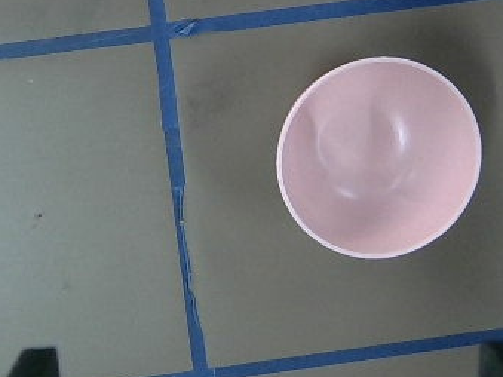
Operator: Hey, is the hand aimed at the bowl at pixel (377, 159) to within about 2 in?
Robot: No
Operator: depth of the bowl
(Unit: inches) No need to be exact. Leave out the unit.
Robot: 18
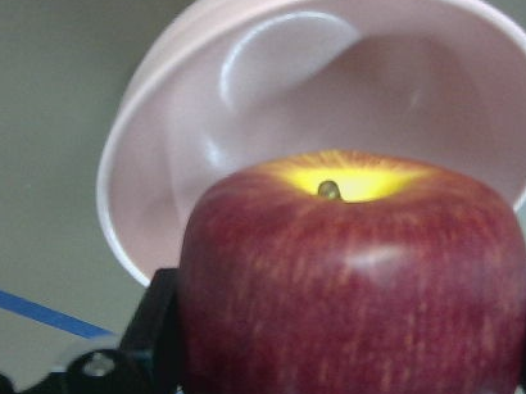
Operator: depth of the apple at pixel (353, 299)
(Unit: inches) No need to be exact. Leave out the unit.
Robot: 4
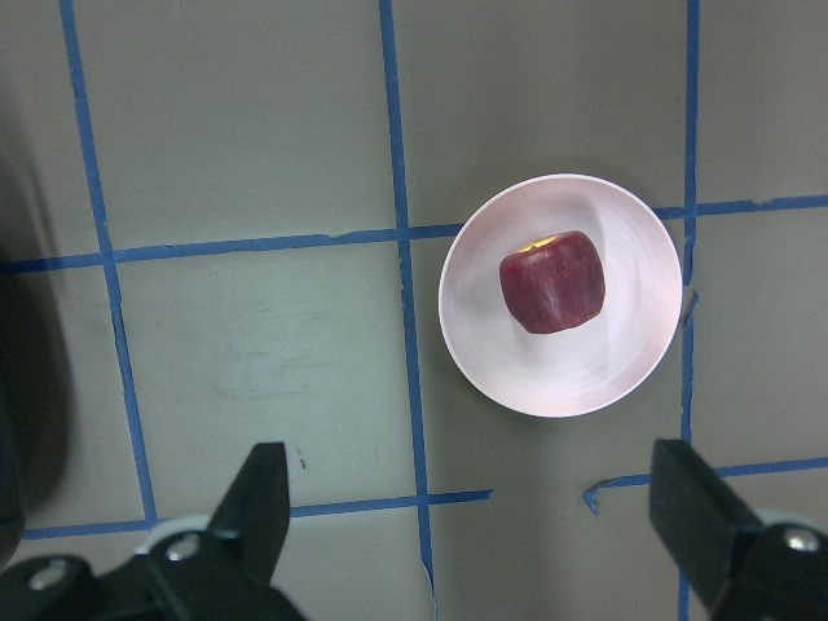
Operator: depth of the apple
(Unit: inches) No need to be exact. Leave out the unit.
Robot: 17
